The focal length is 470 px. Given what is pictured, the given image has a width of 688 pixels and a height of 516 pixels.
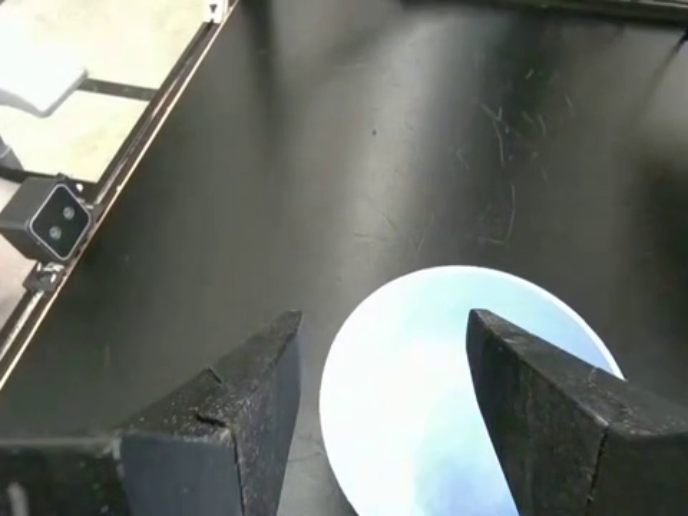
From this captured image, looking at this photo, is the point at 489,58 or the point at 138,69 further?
the point at 138,69

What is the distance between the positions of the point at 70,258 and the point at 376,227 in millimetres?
229

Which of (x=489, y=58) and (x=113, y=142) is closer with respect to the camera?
(x=489, y=58)

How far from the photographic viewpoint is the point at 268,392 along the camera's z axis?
72 millimetres

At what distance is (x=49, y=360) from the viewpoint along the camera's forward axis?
12.15 inches

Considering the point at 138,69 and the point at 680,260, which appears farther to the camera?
the point at 138,69

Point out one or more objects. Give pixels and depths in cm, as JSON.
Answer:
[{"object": "blue bowl", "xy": [462, 394], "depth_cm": 28.9}]

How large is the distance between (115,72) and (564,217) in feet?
6.599

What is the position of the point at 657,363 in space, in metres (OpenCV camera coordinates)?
(0.208, 0.070, 0.303)

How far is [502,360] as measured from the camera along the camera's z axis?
8.8 cm

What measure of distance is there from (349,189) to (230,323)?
5.81 inches

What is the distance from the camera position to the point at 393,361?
0.910 ft

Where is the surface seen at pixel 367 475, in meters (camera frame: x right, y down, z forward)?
(0.013, 0.114, 0.243)

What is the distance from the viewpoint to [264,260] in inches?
13.86

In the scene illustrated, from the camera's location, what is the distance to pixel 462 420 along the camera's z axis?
0.281m

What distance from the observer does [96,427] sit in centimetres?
28.4

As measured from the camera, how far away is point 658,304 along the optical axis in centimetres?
32.7

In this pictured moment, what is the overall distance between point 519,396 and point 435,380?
217 millimetres
